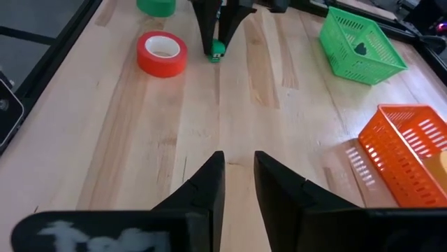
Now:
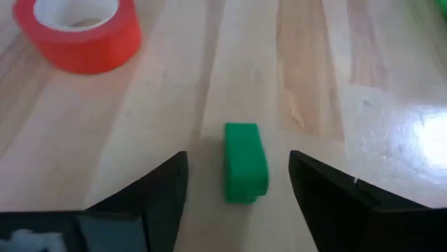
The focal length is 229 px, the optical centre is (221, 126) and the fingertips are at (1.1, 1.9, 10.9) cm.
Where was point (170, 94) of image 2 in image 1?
[203, 89]
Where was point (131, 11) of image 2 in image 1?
[186, 52]
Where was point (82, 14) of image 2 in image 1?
[161, 49]
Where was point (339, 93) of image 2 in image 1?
[276, 90]
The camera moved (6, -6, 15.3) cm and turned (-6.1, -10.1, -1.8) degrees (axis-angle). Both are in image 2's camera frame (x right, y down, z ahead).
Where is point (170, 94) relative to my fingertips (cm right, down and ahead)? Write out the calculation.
In image 1: (203, 89)
Lens distortion: small
With the camera's turn undone = (203, 89) rotated by (6.1, 10.1, 1.8) degrees = (245, 63)
Parallax in x = 245 - 170 = 75 px
Pixels from centre = 245 - 221 = 24 px
Depth = (focal length * move right - pixels from centre * move ahead) / parallax = (229 * 6 - 24 * 15.3) / 75 = (1374 - 367.2) / 75 = 1006.8 / 75 = 13.4 cm
Right of the camera = (x - centre x) * depth / focal length = (170 - 221) * 13.4 / 229 = -3.0 cm
Down from the camera = (y - centre y) * depth / focal length = (94 - 126) * 13.4 / 229 = -1.9 cm
Offset = (right, down, depth) - fingertips = (-3.0, -1.9, 13.4) - (1.1, 1.9, 10.9) = (-4.1, -3.8, 2.5) cm
Between the fingers? no
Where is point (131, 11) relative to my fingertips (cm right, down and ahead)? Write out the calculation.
In image 1: (186, 52)
Lens distortion: small
With the camera's turn undone = (186, 52) rotated by (6.1, 10.1, 1.8) degrees = (229, 24)
Parallax in x = 229 - 131 = 98 px
Pixels from centre = 229 - 221 = 8 px
Depth = (focal length * move right - pixels from centre * move ahead) / parallax = (229 * 6 - 8 * 15.3) / 98 = (1374 - 122.4) / 98 = 1251.6 / 98 = 12.8 cm
Right of the camera = (x - centre x) * depth / focal length = (131 - 221) * 12.8 / 229 = -5.0 cm
Down from the camera = (y - centre y) * depth / focal length = (11 - 126) * 12.8 / 229 = -6.4 cm
Offset = (right, down, depth) - fingertips = (-5.0, -6.4, 12.8) - (1.1, 1.9, 10.9) = (-6.1, -8.3, 1.9) cm
Between the fingers? no
